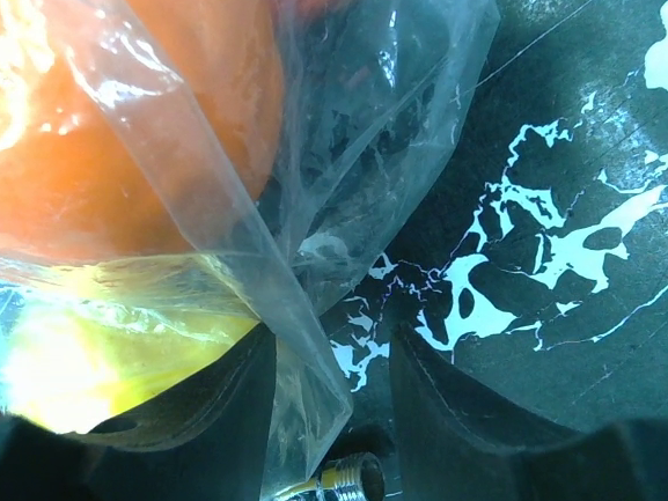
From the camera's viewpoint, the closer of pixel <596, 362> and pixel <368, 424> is pixel <596, 362>.
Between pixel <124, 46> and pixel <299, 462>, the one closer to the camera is pixel <124, 46>.
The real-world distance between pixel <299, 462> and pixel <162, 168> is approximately 4.8 inches.
